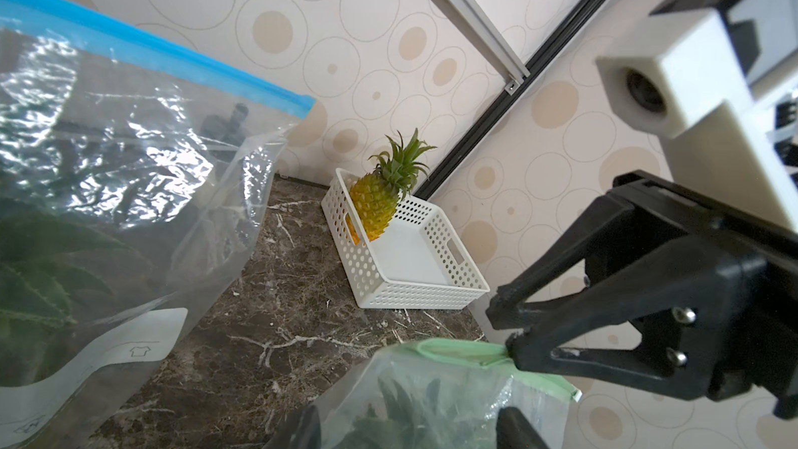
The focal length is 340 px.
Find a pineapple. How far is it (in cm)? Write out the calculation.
Pixel: (384, 186)
Edge pixels: (373, 171), (407, 194)
Size in pixels = sqrt((407 - 373)^2 + (194 - 171)^2) = 41 px
Physical size ≈ 7.3 cm
Depth = focal length * physical size / size in pixels = 340 * 7.3 / 41 = 60.5 cm
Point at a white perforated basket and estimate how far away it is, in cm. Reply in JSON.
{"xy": [414, 270], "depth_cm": 74.4}
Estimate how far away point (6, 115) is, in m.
0.10
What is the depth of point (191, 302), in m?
0.19
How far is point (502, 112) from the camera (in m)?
0.85
